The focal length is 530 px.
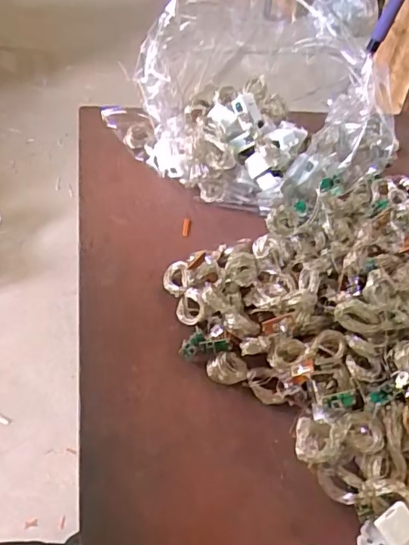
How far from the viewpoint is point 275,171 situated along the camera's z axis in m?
0.461

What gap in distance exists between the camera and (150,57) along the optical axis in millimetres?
427

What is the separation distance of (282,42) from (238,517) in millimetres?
406

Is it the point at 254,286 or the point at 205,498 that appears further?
the point at 254,286

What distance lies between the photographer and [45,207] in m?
1.552

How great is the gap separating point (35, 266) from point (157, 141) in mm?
1004

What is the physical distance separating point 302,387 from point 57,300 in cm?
103.4

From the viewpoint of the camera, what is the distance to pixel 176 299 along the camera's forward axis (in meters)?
0.406

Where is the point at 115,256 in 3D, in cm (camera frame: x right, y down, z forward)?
(-7.2, -1.3, 43.3)

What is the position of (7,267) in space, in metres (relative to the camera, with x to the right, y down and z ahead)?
(-0.524, -0.014, 1.436)

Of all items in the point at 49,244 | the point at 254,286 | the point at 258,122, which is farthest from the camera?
the point at 49,244

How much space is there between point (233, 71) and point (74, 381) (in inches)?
32.49

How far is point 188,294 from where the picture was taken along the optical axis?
394 millimetres

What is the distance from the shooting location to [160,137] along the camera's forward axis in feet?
1.687

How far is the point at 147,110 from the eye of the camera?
0.526 m

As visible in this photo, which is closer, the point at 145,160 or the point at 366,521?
the point at 366,521

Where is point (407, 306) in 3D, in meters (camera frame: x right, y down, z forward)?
(0.135, 0.023, 0.348)

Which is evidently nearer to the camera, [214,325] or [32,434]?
[214,325]

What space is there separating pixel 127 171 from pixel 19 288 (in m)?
0.914

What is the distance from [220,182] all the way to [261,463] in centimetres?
24.5

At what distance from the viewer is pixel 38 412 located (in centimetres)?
110.6

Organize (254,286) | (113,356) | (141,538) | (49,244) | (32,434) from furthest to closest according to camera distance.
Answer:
(49,244) > (32,434) > (254,286) > (113,356) > (141,538)

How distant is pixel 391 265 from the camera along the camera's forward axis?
1.219 ft
